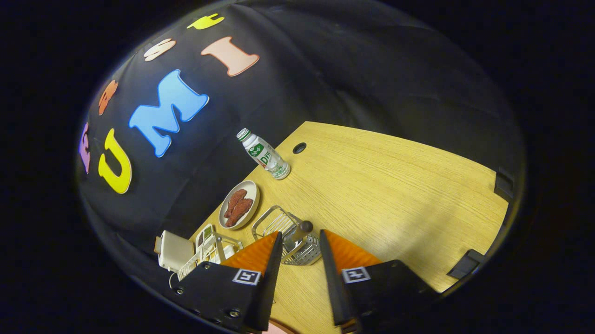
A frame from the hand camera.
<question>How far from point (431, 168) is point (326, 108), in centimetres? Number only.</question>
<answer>65.9</answer>
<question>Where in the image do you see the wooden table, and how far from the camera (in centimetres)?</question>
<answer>(381, 195), 24.0 centimeters</answer>
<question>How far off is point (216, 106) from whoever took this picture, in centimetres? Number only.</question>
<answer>50.2</answer>
